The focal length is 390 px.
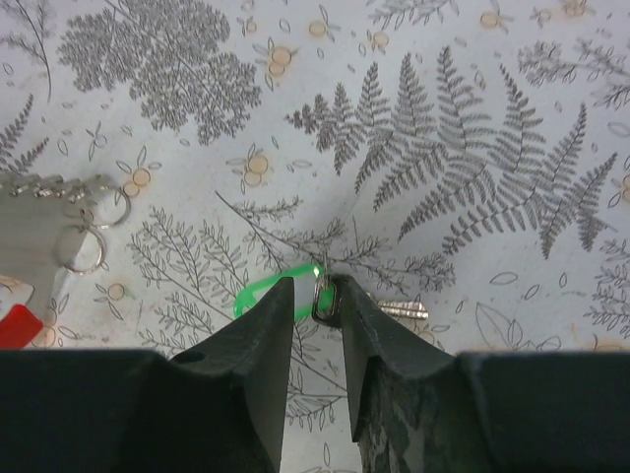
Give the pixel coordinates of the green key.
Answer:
[254,296]

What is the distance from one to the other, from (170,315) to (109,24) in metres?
0.16

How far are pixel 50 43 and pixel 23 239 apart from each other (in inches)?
4.34

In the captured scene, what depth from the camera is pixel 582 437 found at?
1.18 inches

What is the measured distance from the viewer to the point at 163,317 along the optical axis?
183mm

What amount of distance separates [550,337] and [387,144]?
4.53 inches

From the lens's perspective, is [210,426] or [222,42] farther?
[222,42]

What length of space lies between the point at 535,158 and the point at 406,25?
9.4 centimetres

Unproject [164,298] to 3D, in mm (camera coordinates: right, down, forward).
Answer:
(-74, 27, 185)

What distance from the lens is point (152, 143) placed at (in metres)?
0.20

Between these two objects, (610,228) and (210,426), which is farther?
(610,228)

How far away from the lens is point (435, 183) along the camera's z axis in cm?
18.4

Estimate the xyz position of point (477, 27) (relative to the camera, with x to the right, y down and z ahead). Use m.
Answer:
(0.081, -0.109, 0.194)

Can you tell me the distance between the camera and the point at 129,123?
0.657 feet

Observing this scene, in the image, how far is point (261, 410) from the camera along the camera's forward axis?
0.08m

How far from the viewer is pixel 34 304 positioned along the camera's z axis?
18.8 cm

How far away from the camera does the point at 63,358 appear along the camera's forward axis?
1.35 inches

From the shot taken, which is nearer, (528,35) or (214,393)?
(214,393)
